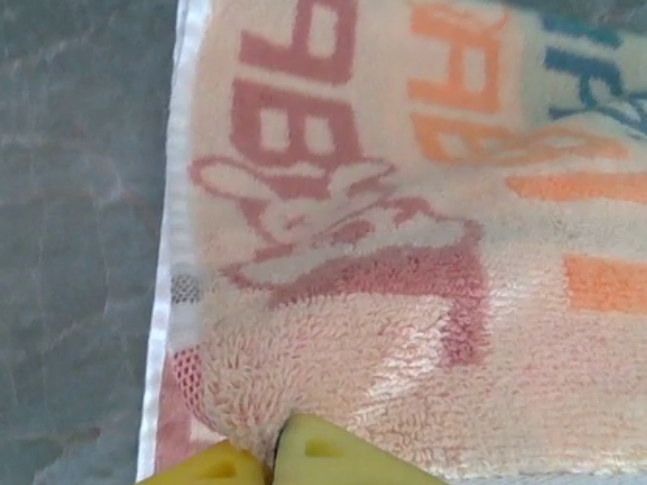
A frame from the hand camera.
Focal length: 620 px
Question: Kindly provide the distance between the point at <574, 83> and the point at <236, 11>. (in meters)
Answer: 0.136 meters.

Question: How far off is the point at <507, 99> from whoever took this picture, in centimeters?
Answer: 23.4 centimeters.

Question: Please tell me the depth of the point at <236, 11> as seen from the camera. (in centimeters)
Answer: 19.8 centimeters.

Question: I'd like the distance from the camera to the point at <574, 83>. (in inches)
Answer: 9.8 inches.

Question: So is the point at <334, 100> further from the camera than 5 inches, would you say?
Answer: Yes.

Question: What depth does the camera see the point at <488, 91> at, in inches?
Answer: 9.1 inches.

